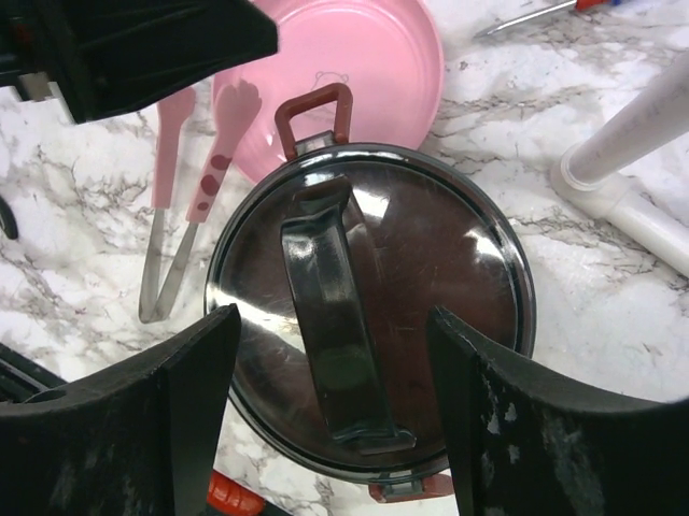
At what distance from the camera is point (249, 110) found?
343 millimetres

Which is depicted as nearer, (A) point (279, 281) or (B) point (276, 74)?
(A) point (279, 281)

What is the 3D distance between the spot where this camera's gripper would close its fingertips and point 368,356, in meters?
0.020

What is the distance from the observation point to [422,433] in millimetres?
171

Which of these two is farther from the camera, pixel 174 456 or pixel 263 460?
pixel 263 460

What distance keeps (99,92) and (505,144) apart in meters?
0.289

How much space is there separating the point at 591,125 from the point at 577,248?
0.312ft

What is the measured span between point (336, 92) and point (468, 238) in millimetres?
90

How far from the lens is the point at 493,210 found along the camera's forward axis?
16.5 cm

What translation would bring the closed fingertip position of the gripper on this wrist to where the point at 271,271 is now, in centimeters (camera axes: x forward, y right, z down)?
(3.9, -2.8, -1.5)

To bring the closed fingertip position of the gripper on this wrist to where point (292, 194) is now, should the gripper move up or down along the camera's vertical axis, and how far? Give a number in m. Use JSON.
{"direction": "up", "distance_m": 0.048}

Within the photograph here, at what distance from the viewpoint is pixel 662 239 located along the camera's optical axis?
0.934 feet

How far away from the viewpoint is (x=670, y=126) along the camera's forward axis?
166 millimetres

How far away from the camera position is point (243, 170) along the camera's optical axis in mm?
365

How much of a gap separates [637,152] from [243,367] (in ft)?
0.695

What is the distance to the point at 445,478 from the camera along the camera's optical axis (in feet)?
0.583

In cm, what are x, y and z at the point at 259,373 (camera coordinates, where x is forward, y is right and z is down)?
(19.0, -4.0, 5.1)

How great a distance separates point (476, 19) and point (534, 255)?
0.646 feet

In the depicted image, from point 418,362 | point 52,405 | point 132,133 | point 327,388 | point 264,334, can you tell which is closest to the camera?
point 52,405

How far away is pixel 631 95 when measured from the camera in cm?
31.2

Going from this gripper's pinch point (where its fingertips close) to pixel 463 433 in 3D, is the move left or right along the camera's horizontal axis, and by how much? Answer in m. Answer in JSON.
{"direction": "right", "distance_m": 0.033}

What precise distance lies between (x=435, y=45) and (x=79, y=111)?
270 mm

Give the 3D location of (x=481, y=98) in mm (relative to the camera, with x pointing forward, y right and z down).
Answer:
(339, 108, -132)

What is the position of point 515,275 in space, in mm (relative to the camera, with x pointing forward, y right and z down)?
(163, 65, 6)

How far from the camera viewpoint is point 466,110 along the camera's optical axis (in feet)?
1.122

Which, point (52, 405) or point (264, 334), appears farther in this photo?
point (264, 334)

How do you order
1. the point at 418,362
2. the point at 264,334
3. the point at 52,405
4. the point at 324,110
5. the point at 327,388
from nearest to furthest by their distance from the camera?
the point at 52,405
the point at 327,388
the point at 418,362
the point at 264,334
the point at 324,110
